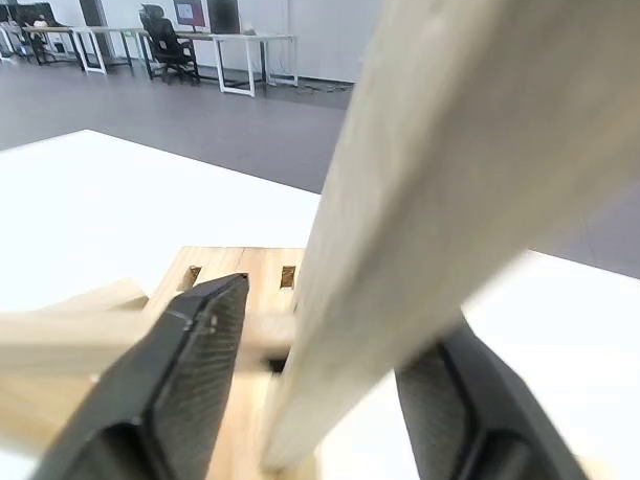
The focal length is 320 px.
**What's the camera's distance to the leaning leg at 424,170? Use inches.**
1.5 inches

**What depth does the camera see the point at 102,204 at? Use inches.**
14.4 inches

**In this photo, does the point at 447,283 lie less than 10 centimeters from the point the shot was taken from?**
yes

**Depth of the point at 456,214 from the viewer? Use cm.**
4.2 centimeters

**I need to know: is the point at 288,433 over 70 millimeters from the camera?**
yes

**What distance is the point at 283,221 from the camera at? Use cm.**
34.4 centimeters

